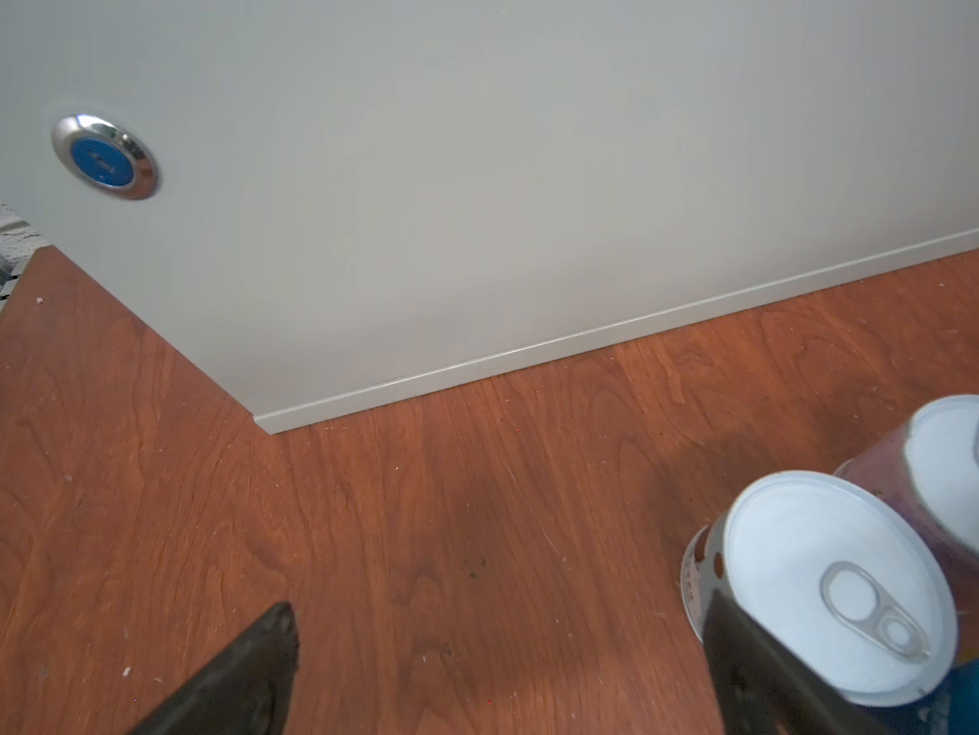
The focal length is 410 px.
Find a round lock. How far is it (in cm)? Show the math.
Location: (104, 157)
Edges: (89, 184), (120, 128)
Size in the image = sqrt((120 - 89)^2 + (184 - 128)^2) = 64 px
Physical size: about 2.3 cm
Depth = focal length * physical size / size in the image = 410 * 2.3 / 64 = 14.7 cm
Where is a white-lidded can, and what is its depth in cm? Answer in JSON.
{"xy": [834, 585], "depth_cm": 15.3}
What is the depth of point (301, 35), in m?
0.128
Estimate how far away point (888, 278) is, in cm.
29.5
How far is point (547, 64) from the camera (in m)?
0.149
